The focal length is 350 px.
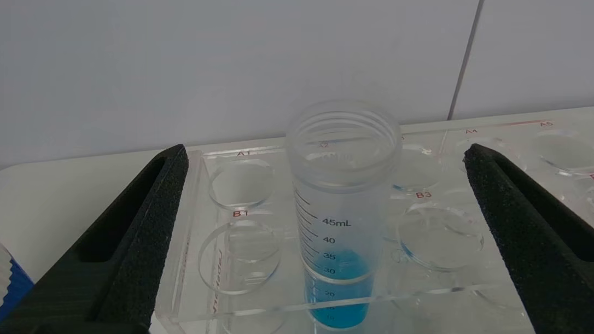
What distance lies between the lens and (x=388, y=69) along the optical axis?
0.263 meters

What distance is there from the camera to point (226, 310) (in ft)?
0.588

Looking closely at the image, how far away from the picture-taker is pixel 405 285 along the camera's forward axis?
0.185 metres

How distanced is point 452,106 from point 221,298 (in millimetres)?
236

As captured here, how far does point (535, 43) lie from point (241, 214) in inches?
9.87

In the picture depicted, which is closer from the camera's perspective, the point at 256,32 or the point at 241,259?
the point at 241,259

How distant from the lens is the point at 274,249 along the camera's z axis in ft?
0.631

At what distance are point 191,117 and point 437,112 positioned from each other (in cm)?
20.1

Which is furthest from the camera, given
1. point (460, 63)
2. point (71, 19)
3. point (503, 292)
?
point (460, 63)

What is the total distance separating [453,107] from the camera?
29.5cm

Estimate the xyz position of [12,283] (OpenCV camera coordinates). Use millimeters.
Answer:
(-105, 43, 130)

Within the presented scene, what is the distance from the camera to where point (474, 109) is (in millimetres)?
298

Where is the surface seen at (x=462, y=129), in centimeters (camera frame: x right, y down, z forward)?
(12.8, -2.9, 27.2)

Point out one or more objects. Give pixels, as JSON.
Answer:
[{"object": "blue-pigment tube", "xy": [340, 217]}]

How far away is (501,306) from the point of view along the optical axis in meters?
0.180

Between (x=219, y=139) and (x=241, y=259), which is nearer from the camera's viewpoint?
(x=241, y=259)

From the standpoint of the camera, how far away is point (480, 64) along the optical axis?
26.9 centimetres

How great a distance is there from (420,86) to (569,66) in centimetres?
12.4
